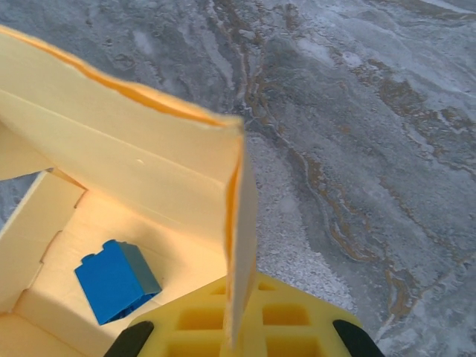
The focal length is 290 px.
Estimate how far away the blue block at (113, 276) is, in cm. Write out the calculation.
Physical span ≈ 4.3 cm
Endpoints: (99, 252), (133, 311)
Apparent span = √((133 - 99)² + (311 - 252)²) = 68 px
Depth = focal length × physical span / apparent span = 290 × 4.3 / 68 = 18.3 cm
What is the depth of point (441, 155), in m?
0.212
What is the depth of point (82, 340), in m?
0.194
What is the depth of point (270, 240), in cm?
20.7
